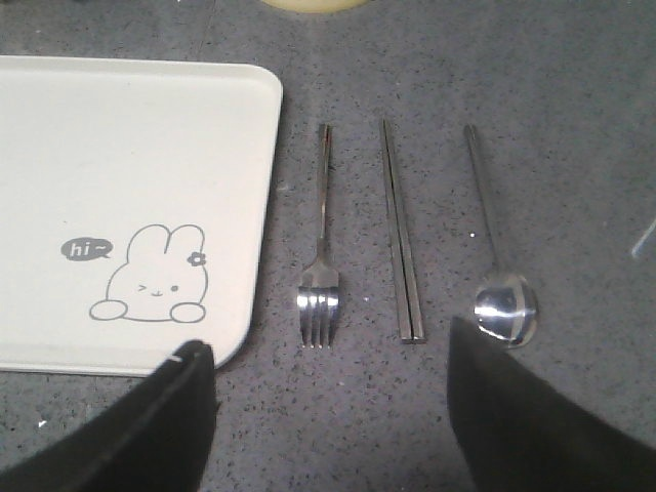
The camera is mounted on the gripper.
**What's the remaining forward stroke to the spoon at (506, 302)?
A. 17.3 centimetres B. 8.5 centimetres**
A. 17.3 centimetres

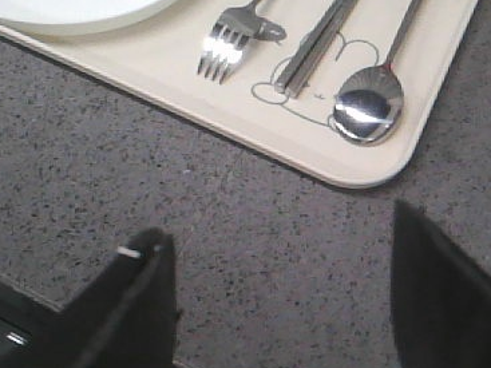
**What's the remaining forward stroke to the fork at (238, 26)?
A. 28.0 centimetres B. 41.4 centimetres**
A. 28.0 centimetres

